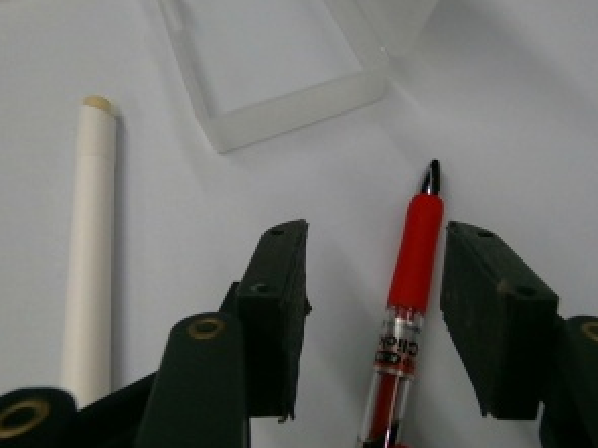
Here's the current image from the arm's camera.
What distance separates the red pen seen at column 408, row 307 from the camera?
12.5 centimeters.

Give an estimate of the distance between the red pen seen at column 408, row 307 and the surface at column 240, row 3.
15.8 centimeters.

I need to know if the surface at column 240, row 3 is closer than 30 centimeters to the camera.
Yes.

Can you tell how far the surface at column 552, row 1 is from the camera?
18.5 centimeters.

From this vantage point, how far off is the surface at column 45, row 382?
13.6 centimeters.

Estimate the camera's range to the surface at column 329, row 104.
16.2 centimeters.

